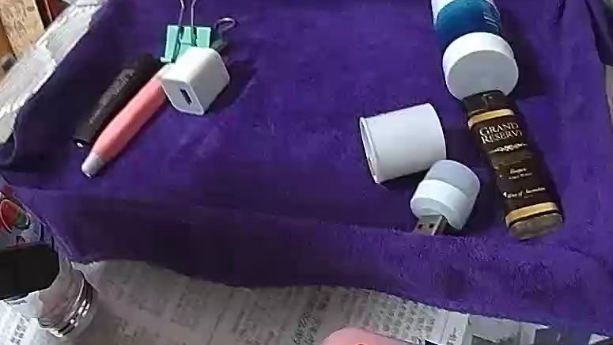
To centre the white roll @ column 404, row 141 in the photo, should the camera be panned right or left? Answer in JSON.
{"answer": "right"}
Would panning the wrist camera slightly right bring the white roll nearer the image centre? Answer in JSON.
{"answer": "yes"}
